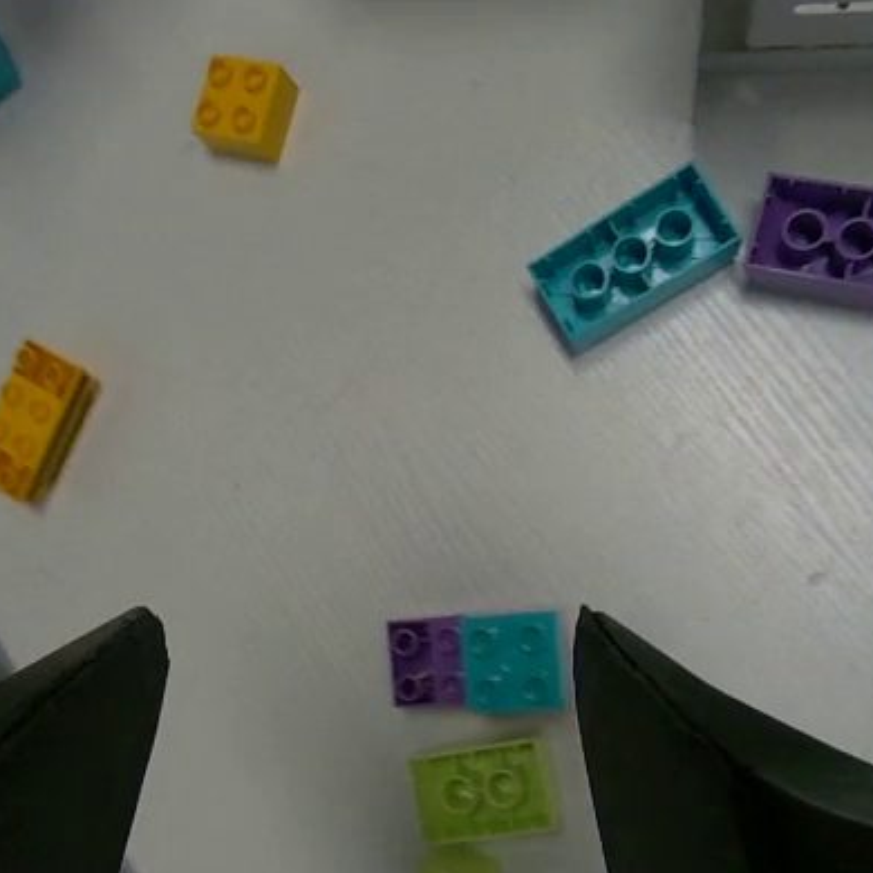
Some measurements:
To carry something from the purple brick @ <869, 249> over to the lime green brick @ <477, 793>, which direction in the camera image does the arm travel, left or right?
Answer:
Left
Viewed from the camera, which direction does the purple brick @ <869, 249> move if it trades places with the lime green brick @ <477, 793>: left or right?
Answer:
Left
